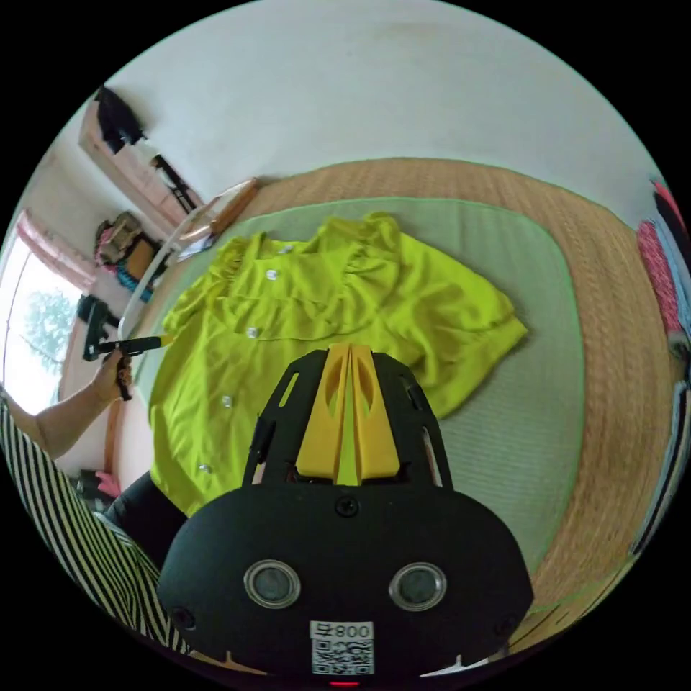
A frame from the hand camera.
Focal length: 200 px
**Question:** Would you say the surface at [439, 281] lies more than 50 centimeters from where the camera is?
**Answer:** No

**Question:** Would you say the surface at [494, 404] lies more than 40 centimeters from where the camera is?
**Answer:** No

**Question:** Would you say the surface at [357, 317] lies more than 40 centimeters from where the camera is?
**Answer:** No

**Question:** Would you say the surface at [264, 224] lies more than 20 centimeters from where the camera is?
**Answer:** Yes

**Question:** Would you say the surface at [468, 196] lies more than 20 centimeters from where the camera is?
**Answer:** Yes

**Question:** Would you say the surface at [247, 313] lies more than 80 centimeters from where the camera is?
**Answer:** No

